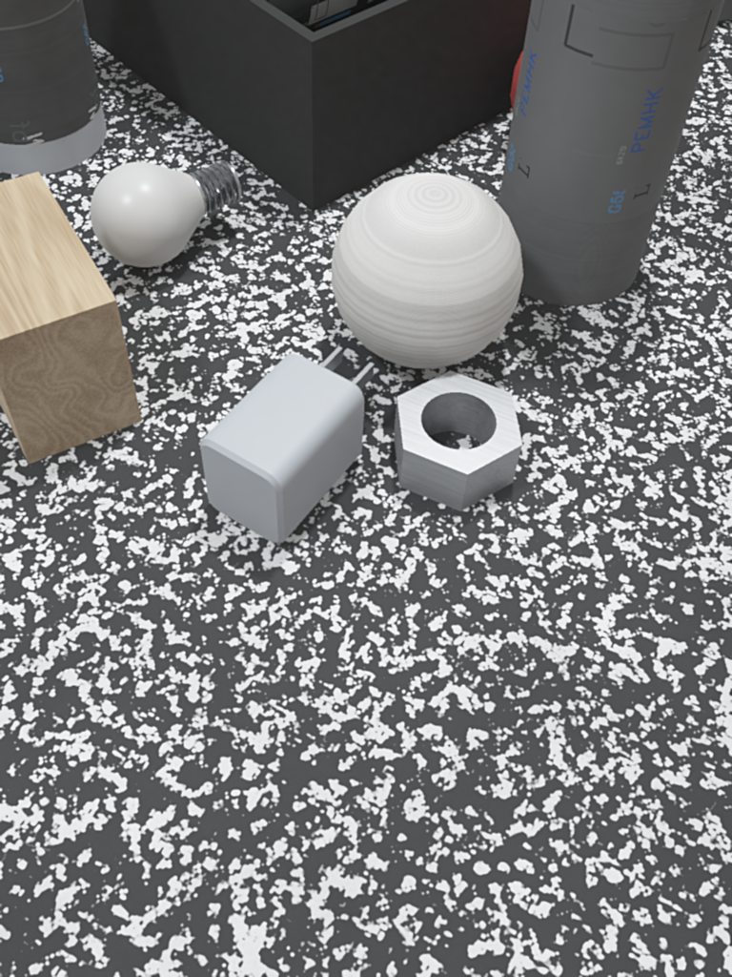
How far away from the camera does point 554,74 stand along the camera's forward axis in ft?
1.101

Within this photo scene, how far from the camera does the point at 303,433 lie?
1.025ft

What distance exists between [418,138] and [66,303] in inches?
7.93

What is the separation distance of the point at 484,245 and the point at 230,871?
203 millimetres

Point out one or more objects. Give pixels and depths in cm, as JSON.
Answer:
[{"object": "plug", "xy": [285, 445], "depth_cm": 31.0}, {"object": "ball", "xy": [426, 270], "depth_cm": 32.9}]

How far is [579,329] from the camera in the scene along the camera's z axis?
1.295ft

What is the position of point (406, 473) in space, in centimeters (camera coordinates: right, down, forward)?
(1.3, -0.5, 33.9)

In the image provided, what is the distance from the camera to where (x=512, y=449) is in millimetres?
331

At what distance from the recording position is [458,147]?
46.2cm

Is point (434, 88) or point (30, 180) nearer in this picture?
point (30, 180)

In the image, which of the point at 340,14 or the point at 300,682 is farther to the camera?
the point at 340,14

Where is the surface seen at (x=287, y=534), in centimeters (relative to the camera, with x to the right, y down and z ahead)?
(-2.5, 1.5, 32.6)

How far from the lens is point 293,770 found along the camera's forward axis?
28.6 cm

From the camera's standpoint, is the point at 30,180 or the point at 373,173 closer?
the point at 30,180

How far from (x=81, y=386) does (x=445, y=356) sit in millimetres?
121

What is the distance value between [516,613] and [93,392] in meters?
0.153

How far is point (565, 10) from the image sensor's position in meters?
0.319

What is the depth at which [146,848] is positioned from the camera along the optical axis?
27.2 centimetres
